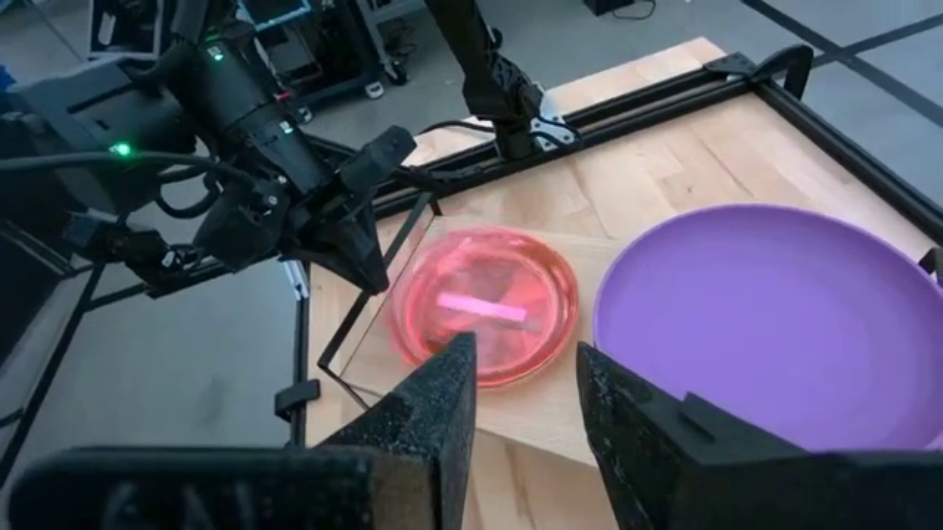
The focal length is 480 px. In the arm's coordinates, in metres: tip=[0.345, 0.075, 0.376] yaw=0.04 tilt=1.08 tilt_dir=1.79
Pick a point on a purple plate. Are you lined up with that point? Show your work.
Purple plate: at (768, 311)
Going straight down, the gripper lands: below the picture
Gap right in the picture ≈ 0.124 m
Gap up in the picture ≈ 0.120 m
Picture right, in the arm's axes = (cos(yaw), sin(yaw)) = (cos(0.04), sin(0.04)) = (0.999, 0.040)
Picture up, in the arm's axes = (-sin(yaw), cos(yaw)) = (-0.040, 0.999)
Move = gap right * picture right + gap up * picture up = 0.124 * (0.999, 0.040) + 0.120 * (-0.040, 0.999) = (0.119, 0.125) m
Target = tip + move = (0.345, 0.075) + (0.119, 0.125) = (0.464, 0.200) m
Length of the move = sqrt(0.119^2 + 0.125^2) = 0.173 m
Lined up (within 0.02 m)? 0.173 >= 0.02, so no
